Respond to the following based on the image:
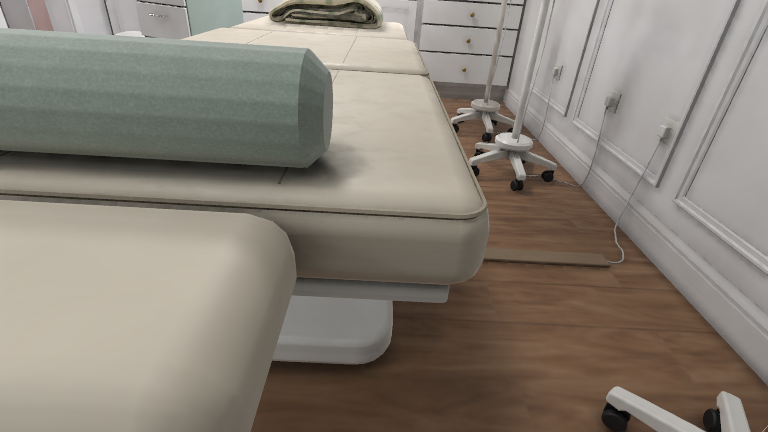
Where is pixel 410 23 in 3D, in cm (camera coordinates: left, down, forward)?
(-19.7, -143.1, 304.1)

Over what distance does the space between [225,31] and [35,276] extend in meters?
1.181

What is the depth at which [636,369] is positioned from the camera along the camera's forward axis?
3.436ft

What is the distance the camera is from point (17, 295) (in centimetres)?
22.0

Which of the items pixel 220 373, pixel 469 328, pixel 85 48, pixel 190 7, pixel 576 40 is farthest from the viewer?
pixel 576 40

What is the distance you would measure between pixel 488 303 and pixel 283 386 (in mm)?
631

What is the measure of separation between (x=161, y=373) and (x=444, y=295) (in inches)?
11.14

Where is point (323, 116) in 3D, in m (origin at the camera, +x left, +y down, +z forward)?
(0.052, -0.086, 0.354)

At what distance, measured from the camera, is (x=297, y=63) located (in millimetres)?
339

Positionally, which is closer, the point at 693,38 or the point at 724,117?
the point at 724,117

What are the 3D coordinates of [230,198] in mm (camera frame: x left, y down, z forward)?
(133, -15, 356)

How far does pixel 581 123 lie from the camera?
6.755 feet

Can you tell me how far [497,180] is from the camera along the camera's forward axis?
6.614 feet

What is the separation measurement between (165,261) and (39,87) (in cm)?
20.6

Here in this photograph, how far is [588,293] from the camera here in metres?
1.300

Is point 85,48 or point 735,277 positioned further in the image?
point 735,277

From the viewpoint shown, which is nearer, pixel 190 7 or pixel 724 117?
pixel 724 117

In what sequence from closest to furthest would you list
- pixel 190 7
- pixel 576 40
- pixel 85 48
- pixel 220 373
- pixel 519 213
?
1. pixel 220 373
2. pixel 85 48
3. pixel 519 213
4. pixel 190 7
5. pixel 576 40

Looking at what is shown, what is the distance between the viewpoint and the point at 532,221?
1.681 m

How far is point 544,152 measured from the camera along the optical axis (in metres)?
2.404

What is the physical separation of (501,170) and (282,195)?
1.917m

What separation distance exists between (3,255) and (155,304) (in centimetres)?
11.4

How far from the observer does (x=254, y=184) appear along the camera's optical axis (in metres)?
0.366
